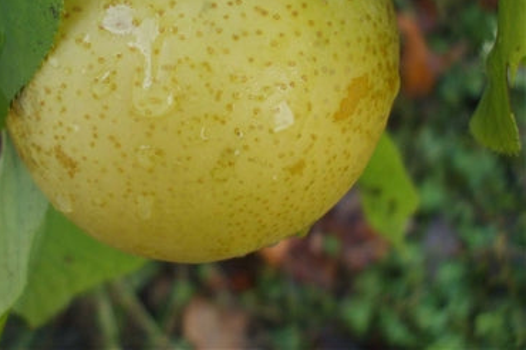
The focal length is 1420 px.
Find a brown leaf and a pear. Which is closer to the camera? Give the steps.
Brown leaf: at (415, 59), depth: about 75.3 cm
Pear: at (209, 73), depth: about 28.2 cm
Depths: 28.2 < 75.3
Closer: pear
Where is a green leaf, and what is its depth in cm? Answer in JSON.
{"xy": [67, 268], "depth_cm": 39.1}
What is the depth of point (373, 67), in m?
0.30
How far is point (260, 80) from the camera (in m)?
0.28
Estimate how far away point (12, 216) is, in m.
0.34
